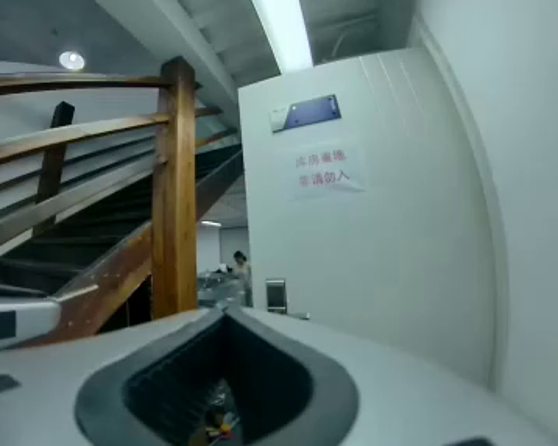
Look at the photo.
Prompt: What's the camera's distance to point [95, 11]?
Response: 93.6cm

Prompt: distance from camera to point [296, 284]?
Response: 85.5cm

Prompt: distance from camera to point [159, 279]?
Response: 90.8cm

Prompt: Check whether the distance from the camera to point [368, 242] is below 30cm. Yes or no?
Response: No

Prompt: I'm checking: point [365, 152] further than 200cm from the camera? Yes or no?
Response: No

